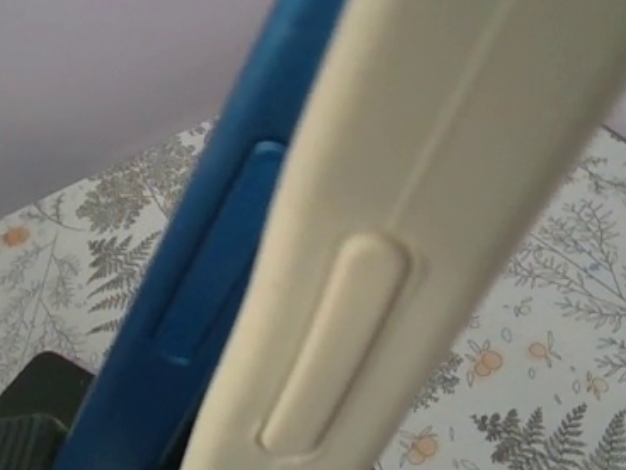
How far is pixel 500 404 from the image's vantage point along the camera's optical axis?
37.8cm

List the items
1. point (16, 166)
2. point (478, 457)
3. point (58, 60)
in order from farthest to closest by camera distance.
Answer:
point (16, 166) → point (58, 60) → point (478, 457)

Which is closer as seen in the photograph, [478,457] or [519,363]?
[478,457]

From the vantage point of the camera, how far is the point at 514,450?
0.36 metres

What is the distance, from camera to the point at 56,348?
45.0cm

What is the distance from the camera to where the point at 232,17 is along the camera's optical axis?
59.3cm

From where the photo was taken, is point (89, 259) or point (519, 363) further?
point (89, 259)

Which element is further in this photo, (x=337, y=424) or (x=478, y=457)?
(x=478, y=457)

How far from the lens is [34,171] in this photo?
1.954 ft

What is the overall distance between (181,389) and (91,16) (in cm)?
53.2

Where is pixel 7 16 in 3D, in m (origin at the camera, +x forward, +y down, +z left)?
(0.507, -0.159, 0.222)

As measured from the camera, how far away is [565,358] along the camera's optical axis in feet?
1.28

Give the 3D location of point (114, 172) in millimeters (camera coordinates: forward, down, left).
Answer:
(556, -48, 155)

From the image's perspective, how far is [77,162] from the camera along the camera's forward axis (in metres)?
0.61

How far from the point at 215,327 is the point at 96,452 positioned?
17 mm

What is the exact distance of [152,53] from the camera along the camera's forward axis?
1.903 ft

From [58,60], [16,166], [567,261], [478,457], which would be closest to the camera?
[478,457]

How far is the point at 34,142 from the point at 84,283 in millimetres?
162

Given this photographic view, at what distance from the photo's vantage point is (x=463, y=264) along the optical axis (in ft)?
0.14

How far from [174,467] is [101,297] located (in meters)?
0.43

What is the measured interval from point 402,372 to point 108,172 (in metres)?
0.54

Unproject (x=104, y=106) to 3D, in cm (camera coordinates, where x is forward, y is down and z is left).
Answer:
(58.9, -10.6, 17.3)
